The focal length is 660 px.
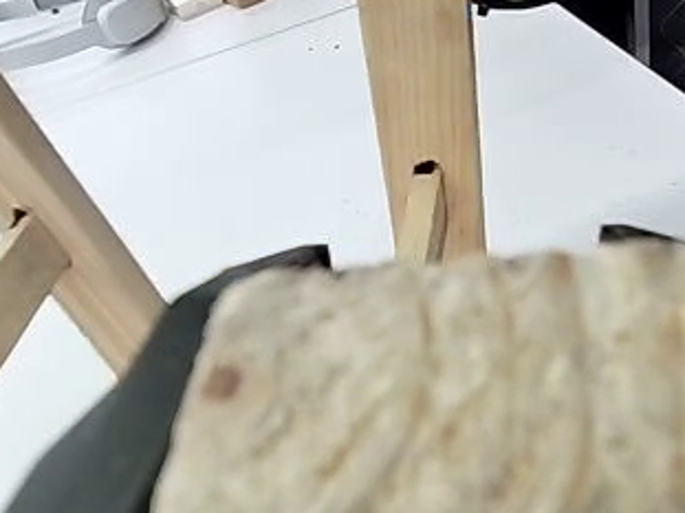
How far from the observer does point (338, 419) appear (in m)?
0.058

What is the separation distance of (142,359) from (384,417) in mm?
28

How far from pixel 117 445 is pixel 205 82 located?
0.637 meters

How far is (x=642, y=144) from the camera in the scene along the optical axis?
1.331 feet

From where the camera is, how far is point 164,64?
2.344 ft

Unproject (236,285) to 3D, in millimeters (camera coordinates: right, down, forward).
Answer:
(-11, 3, 72)

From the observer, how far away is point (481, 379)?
0.057 m

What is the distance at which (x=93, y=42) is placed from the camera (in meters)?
0.784

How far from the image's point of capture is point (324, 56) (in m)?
0.633

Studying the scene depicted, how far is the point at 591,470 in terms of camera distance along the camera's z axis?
5.2 cm

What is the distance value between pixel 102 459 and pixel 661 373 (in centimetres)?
5.0

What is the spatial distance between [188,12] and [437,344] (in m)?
0.805

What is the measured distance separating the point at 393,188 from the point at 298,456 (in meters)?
0.181

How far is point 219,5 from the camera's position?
2.613ft

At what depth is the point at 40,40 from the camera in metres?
0.782

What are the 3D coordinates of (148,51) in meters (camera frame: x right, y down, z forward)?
(-0.207, -0.223, 0.749)

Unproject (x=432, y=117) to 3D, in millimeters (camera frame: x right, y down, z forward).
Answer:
(30, -46, 218)
